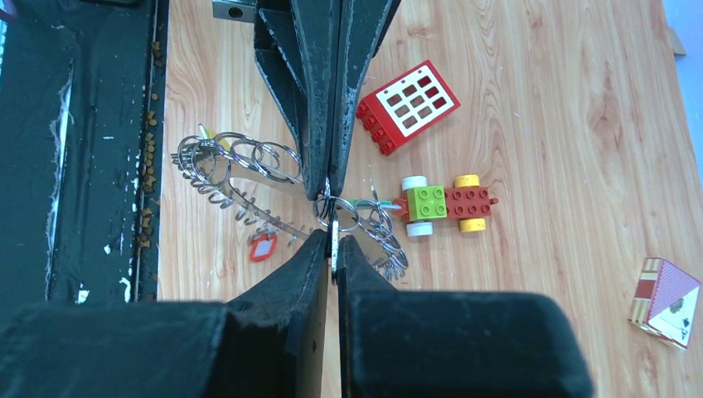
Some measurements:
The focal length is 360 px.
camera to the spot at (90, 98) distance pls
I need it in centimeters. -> Measured from the camera, the spot at (90, 98) is 33.6 centimetres away.
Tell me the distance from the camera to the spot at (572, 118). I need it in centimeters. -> The range from the camera to the spot at (572, 118) is 47.1 centimetres.
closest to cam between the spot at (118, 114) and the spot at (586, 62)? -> Comparing the spot at (118, 114) and the spot at (586, 62), the smaller distance from the camera belongs to the spot at (118, 114).
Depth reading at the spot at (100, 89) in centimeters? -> The spot at (100, 89) is at a depth of 33.9 centimetres.
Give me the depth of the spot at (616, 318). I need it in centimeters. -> The camera is separated from the spot at (616, 318) by 43.2 centimetres.
